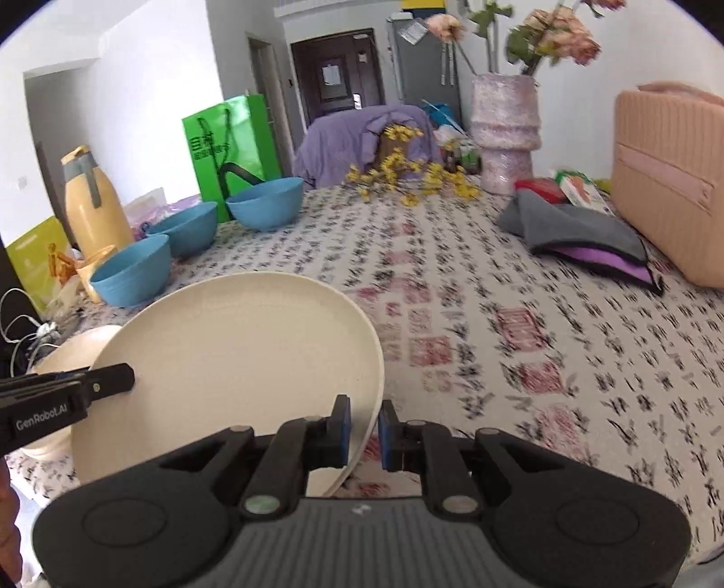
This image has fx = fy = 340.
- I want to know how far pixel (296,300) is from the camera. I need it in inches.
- 8.5 in
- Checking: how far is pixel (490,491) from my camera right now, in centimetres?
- 6.9 cm
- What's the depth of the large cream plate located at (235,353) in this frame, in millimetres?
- 207 mm
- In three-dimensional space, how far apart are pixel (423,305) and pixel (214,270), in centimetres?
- 33.5 cm
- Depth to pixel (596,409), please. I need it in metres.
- 0.193 m
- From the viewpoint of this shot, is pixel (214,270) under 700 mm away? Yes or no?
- yes
